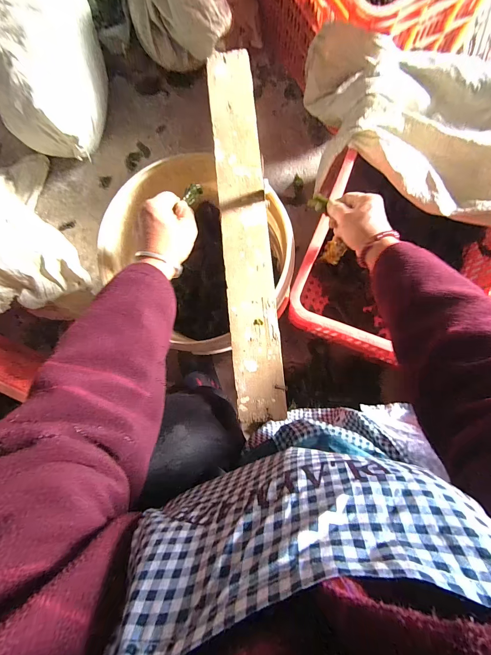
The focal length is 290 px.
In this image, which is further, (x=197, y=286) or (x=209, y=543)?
(x=197, y=286)

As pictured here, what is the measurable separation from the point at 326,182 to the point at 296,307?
28.2 centimetres

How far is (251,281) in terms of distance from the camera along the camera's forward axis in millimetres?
381

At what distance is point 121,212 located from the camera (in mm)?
479

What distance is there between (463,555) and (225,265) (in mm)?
342

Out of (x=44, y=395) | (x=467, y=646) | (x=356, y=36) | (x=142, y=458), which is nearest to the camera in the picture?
(x=467, y=646)

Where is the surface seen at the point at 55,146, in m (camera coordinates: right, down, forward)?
(-0.533, -0.509, 0.812)

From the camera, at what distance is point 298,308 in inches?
19.57

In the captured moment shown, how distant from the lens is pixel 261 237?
38.6cm

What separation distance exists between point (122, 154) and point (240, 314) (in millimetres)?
839

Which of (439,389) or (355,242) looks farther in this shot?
(355,242)

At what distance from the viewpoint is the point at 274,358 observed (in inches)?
14.48

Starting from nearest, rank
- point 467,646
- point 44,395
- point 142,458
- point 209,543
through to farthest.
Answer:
point 467,646 → point 209,543 → point 44,395 → point 142,458

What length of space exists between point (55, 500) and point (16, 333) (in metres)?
0.93

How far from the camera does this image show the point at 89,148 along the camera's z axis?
843 mm

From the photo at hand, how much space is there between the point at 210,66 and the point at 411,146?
0.36 meters

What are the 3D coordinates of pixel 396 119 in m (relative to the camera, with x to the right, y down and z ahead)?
(0.263, -0.363, 0.504)

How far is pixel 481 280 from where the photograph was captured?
0.58 metres

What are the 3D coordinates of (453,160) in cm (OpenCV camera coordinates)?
(36.9, -29.7, 51.3)

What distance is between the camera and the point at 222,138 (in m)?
0.41

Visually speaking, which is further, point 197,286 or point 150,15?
point 150,15

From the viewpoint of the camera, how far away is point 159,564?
5.70 inches

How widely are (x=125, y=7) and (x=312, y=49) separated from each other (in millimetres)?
655
